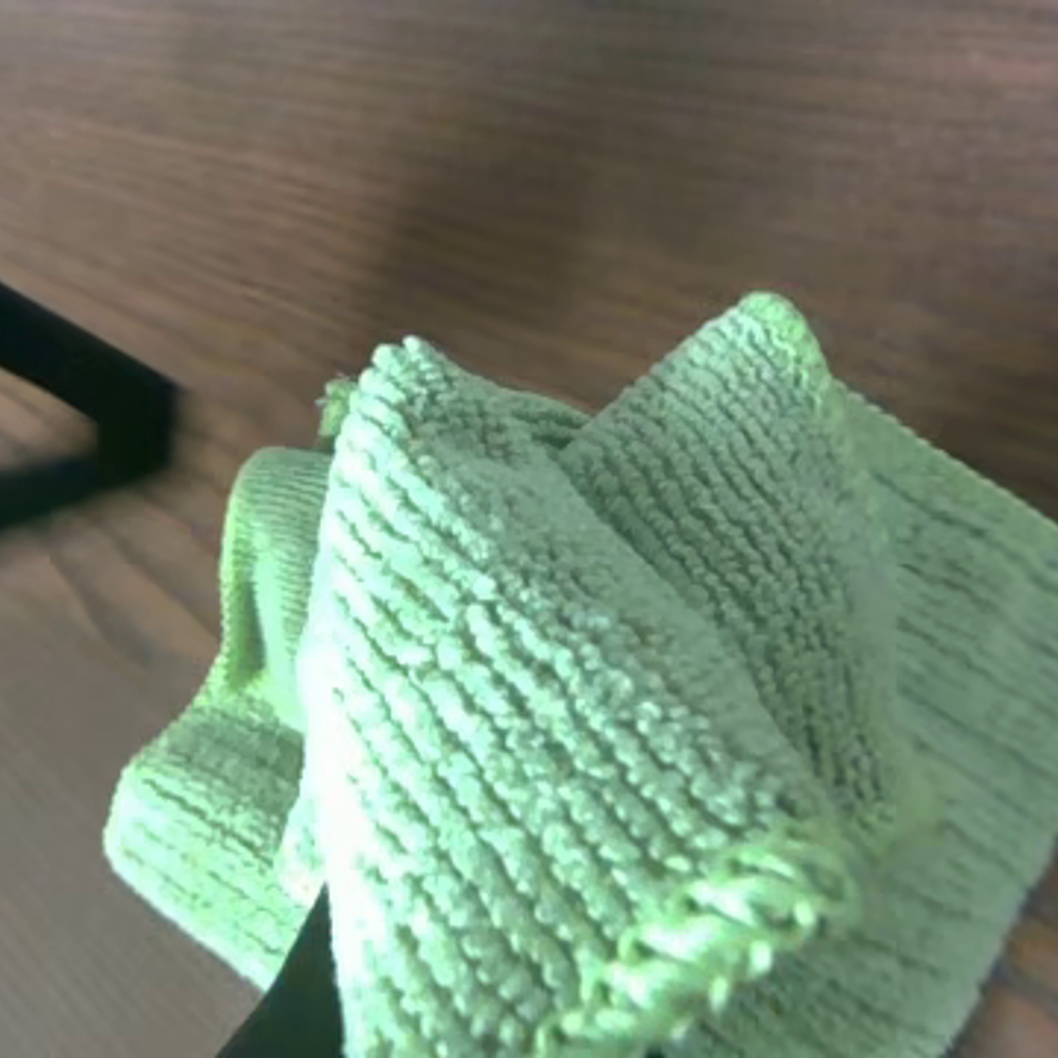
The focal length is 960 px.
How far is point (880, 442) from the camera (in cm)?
12.3
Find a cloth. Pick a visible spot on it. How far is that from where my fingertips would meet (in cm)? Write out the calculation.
Where the fingertips would meet: pixel (415, 875), depth ≈ 9.5 cm
Cloth: pixel (656, 692), depth ≈ 7.3 cm
Ahead = object depth - fingertip depth = 7.3 - 9.5 = -2.2 cm
Right of the fingertips ≈ 1.9 cm
Down from the fingertips ≈ -2.2 cm
Total distance = √(ahead² + right² + down²) = √((-2.2)² + 1.9² + (-2.2)²) = 3.6 cm
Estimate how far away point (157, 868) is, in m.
0.187
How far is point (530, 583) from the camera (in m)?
0.079
